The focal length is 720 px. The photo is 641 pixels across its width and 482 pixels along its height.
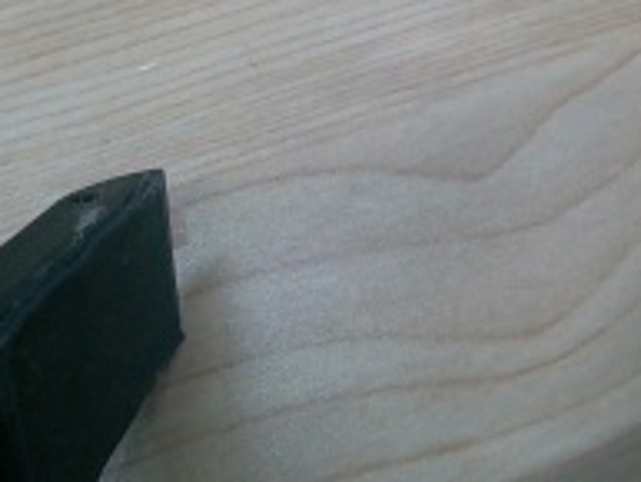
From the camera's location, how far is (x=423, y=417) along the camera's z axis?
0.315 feet

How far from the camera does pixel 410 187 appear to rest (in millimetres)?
109

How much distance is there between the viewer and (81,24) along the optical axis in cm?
12.8

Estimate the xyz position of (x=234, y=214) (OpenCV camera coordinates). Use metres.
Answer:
(-0.012, -0.004, 0.111)

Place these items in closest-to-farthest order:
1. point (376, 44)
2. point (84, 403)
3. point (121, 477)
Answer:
point (84, 403) < point (121, 477) < point (376, 44)

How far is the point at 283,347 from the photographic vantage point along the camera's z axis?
102 mm

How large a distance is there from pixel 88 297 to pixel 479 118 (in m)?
0.066

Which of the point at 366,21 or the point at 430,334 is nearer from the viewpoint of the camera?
the point at 430,334

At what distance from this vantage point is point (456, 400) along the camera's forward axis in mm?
96

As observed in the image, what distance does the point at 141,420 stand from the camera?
3.99 inches

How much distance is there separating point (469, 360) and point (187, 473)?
1.56 inches

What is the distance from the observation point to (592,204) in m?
0.105

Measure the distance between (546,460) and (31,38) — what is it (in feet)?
0.349

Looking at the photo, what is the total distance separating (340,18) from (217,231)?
0.141 ft

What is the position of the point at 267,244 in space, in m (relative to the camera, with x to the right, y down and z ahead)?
(-0.007, 0.000, 0.108)

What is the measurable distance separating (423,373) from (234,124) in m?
0.050

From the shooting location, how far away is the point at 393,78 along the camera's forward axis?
117mm

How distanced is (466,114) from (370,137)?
0.63 inches

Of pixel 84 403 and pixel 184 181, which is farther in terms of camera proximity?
pixel 184 181

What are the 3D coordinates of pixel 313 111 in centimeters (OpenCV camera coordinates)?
(-0.1, -2.1, 11.6)

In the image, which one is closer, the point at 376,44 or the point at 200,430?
the point at 200,430

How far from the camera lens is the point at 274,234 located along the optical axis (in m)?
0.109

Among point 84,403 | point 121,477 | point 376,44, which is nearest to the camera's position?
point 84,403
